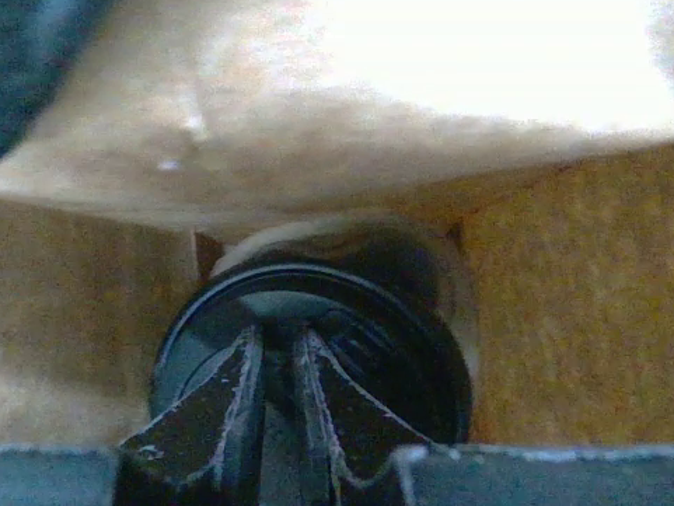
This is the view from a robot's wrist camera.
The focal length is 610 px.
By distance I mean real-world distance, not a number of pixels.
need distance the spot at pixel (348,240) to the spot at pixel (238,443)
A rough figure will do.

~3 in

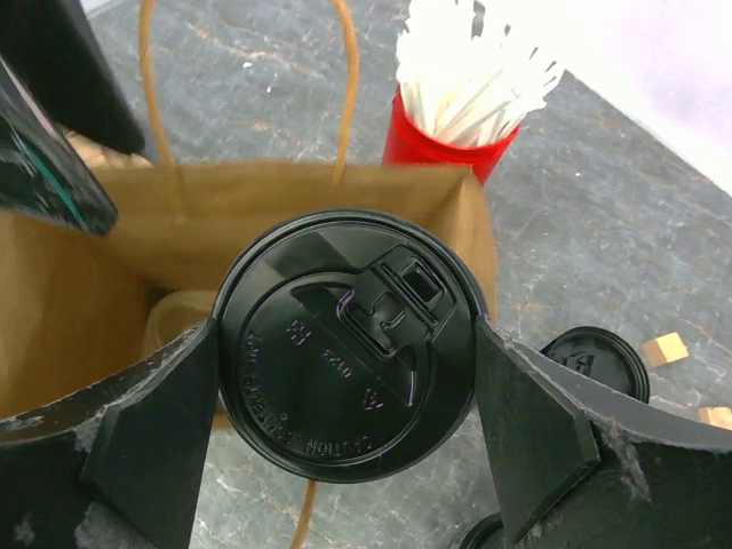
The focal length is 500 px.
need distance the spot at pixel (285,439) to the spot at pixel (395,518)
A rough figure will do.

~13 in

